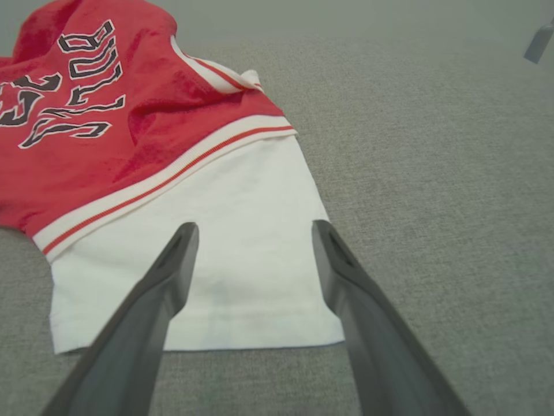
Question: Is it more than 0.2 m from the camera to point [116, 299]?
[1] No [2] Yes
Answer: 1

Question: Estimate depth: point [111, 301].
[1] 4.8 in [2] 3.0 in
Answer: 1

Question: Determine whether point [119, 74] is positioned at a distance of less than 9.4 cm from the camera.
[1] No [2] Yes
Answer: 1

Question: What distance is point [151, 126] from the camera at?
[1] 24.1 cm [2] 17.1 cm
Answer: 2

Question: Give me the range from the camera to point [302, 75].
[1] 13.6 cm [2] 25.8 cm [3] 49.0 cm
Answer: 2

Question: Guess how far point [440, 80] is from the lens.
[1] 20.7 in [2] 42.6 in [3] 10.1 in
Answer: 3

